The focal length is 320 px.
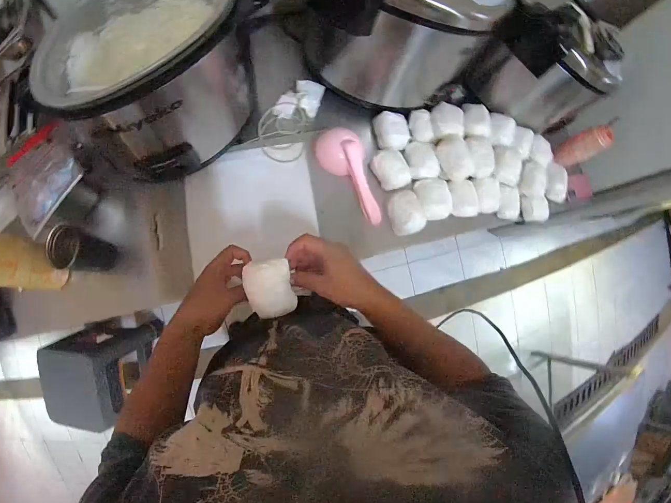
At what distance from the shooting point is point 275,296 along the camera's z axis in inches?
15.96

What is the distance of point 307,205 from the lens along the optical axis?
60.9cm

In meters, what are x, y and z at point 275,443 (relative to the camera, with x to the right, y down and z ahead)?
(-0.046, 0.149, 0.212)

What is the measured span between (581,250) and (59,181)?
250.3 centimetres

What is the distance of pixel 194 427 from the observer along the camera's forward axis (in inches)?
9.06

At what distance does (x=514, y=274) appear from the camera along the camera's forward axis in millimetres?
1637

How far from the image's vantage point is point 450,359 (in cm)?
38.5

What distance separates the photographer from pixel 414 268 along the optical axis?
150.3cm

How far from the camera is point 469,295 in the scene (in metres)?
1.527

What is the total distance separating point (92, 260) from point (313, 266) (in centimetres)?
52.1

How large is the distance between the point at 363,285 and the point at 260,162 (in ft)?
1.132

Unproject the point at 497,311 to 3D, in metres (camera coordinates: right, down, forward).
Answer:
(0.905, 0.321, 1.578)

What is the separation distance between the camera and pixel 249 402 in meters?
0.284

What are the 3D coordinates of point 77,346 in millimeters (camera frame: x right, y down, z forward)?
(-941, 338, 837)

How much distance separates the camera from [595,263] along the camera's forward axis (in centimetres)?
168.4
